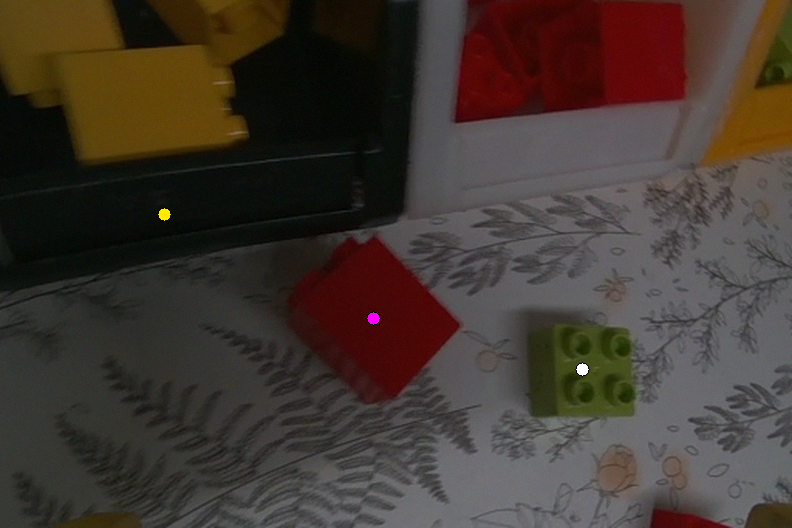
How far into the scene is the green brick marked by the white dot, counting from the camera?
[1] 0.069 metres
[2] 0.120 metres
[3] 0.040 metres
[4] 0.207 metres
[4]
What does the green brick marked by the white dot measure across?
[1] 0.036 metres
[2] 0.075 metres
[1]
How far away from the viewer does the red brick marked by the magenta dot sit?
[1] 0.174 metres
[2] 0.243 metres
[1]
